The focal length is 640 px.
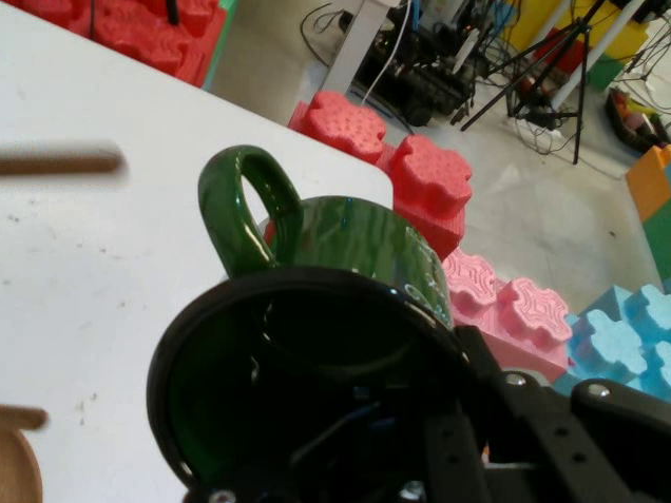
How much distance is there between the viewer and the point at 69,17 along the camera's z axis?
0.91 m

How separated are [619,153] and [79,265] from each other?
3015mm

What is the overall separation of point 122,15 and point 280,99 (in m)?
1.14

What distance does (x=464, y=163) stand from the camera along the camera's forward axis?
102.8 centimetres

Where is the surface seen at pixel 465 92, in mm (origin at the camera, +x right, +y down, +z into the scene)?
(459, -563, 2259)

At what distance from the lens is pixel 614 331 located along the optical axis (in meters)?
1.21

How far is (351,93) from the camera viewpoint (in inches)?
88.93

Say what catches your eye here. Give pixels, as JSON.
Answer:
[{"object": "green mug", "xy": [345, 253]}]

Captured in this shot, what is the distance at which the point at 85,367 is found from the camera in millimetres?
474

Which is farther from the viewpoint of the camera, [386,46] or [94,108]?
[386,46]

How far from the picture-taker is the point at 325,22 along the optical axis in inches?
100.05

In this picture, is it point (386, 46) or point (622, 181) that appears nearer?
point (386, 46)

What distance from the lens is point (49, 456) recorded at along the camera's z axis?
42.1cm

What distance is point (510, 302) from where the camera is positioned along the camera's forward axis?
3.766 feet

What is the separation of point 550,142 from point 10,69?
2483 mm

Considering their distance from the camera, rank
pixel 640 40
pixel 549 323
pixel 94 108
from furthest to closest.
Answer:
pixel 640 40, pixel 549 323, pixel 94 108

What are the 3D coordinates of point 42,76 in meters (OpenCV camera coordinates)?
(-0.304, -0.182, 0.669)

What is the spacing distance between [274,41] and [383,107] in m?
0.45
